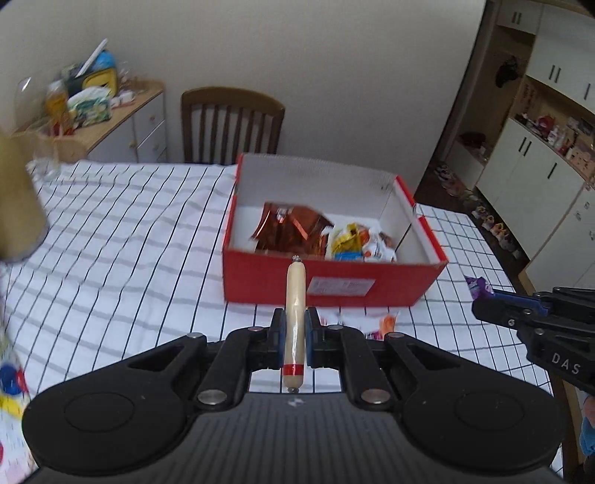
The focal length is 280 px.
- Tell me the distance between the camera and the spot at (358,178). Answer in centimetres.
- 46.5 cm
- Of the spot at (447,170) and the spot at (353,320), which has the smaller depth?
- the spot at (353,320)
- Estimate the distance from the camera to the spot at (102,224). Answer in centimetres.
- 40.3 cm
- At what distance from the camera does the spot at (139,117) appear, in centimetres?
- 78.4 cm
